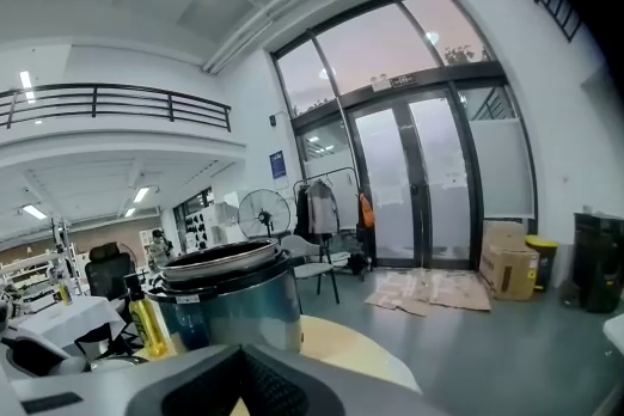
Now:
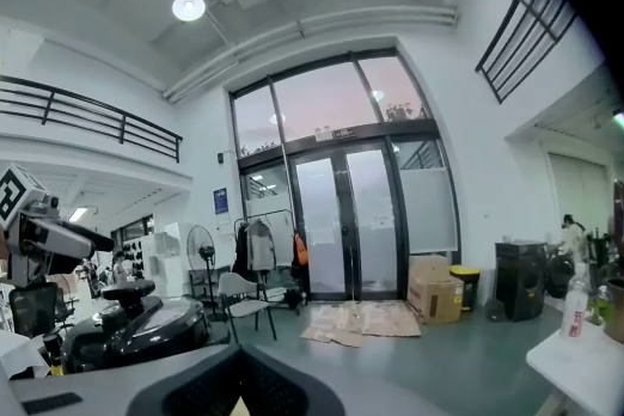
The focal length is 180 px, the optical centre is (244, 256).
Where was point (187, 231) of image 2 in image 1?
[245, 199]
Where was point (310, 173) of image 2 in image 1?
[371, 130]
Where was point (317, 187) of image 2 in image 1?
[380, 143]
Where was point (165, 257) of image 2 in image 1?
[226, 226]
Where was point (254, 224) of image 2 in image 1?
[314, 185]
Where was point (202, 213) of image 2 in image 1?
[260, 179]
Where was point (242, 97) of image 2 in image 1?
[285, 56]
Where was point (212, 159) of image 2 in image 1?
[264, 123]
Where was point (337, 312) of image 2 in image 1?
[404, 279]
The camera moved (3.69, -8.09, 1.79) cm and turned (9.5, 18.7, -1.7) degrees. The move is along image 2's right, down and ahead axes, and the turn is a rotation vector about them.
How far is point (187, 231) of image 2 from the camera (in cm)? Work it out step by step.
Match in image 1: (245, 199)
Lens distortion: small
With the camera's turn undone = (245, 199) rotated by (-9.5, -18.7, 1.7) degrees = (187, 228)
Parallax in y = 228 − 231 = -3 px, too small to triangulate
Depth by eye ≈ 355.6 cm
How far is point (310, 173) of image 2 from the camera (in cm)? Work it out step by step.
Match in image 1: (371, 130)
Lens distortion: too large to triangulate
Depth by eye ≈ 275.5 cm
